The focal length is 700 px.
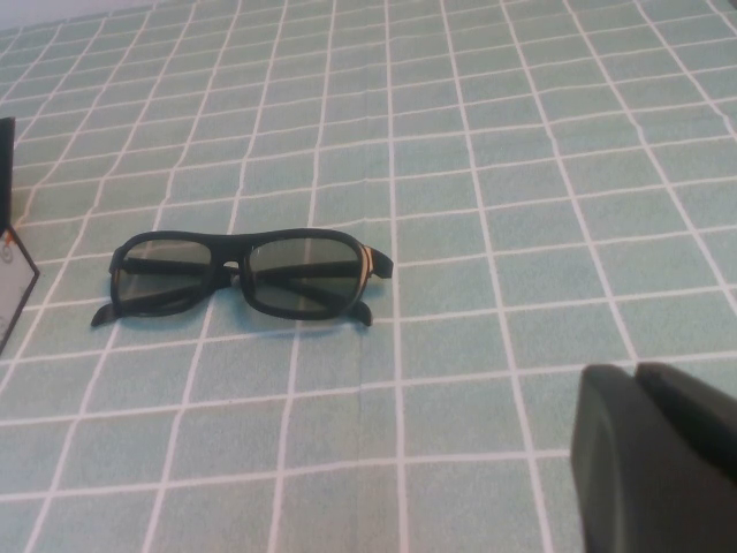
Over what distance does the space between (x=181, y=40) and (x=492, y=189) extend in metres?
0.407

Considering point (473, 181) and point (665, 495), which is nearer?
point (665, 495)

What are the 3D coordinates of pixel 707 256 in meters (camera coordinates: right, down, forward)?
(0.164, -0.017, 0.339)

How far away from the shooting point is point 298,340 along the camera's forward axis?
0.336 metres

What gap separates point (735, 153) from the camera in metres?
0.397

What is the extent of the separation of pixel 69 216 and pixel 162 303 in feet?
0.461

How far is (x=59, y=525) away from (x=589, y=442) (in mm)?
241

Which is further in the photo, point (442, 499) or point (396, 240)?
point (396, 240)

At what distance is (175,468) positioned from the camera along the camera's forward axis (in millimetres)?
292

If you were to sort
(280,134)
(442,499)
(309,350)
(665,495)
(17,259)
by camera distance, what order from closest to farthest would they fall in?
(665,495) < (442,499) < (309,350) < (17,259) < (280,134)

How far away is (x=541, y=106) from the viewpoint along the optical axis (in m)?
0.468

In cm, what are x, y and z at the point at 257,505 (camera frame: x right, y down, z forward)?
(-4.2, 8.3, 27.2)

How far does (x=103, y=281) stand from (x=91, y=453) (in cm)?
12.4

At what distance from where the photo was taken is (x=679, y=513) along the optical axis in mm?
73

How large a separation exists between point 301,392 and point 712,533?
9.88 inches

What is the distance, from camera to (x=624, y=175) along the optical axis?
15.60 inches

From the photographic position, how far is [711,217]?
1.179 feet

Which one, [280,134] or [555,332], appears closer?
[555,332]

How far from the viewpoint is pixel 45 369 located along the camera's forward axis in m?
0.350

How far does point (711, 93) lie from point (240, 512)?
1.259 ft

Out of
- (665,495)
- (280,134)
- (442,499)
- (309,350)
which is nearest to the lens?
(665,495)

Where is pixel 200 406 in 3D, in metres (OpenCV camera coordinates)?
(-0.074, 0.052, 0.315)

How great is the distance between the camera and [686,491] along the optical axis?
7.8 centimetres
